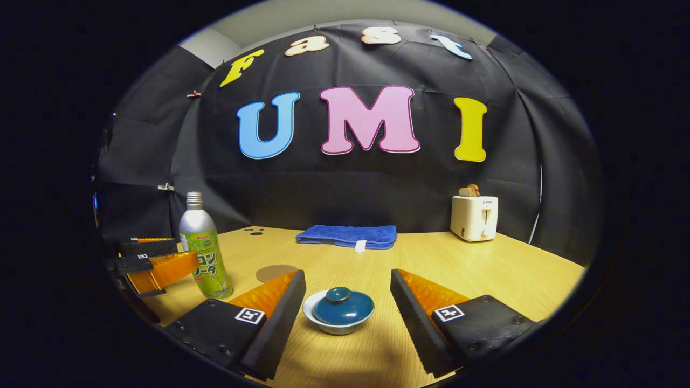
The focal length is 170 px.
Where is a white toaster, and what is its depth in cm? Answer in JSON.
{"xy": [474, 216], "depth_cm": 45.8}
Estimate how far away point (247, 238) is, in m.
0.626
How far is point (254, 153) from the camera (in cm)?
67.7
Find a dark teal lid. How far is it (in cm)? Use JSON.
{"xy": [339, 308], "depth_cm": 13.9}
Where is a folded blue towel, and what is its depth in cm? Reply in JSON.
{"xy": [347, 236], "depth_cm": 63.3}
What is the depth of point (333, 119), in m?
0.623
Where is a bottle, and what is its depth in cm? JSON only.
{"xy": [204, 248], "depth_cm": 16.7}
